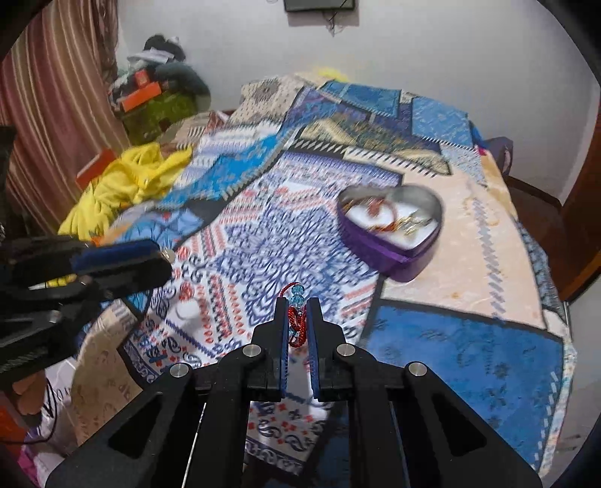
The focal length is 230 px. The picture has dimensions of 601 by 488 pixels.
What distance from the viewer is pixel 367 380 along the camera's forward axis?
0.06m

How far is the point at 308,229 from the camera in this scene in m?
0.22

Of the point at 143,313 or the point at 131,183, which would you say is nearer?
the point at 143,313

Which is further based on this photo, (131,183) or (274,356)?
(131,183)

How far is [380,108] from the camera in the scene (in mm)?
601

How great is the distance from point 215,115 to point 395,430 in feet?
3.85

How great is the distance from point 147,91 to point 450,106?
1621 mm

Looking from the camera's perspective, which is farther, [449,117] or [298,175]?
[449,117]

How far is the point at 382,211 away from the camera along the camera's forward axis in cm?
19.9

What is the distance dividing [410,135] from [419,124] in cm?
7.3

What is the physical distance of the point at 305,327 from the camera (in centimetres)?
11.6

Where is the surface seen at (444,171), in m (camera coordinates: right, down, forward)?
(0.218, -0.110, 0.267)

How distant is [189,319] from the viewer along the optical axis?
0.484ft

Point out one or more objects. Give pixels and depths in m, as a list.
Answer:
- quilt (263, 240): 0.217 m

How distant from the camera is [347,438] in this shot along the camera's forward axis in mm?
94

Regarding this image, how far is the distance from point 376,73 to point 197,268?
145.4cm

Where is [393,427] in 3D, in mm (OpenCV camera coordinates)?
(27, 47, 43)

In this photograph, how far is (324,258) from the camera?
0.20m
